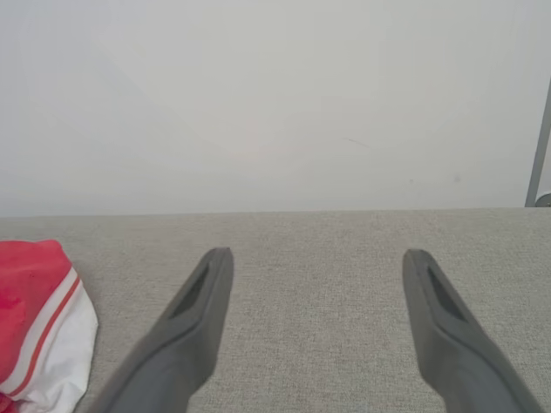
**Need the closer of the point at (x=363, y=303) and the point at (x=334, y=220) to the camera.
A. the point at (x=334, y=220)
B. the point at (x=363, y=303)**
B.

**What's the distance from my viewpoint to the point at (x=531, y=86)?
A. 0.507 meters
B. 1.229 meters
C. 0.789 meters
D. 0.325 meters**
A.

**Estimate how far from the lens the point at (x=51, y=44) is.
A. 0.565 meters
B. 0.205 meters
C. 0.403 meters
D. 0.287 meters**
A.

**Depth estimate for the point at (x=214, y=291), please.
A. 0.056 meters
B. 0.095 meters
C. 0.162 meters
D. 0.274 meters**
B.

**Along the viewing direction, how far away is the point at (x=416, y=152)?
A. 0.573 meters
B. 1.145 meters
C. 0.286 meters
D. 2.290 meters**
A.

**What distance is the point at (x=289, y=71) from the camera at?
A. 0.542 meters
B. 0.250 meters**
A.

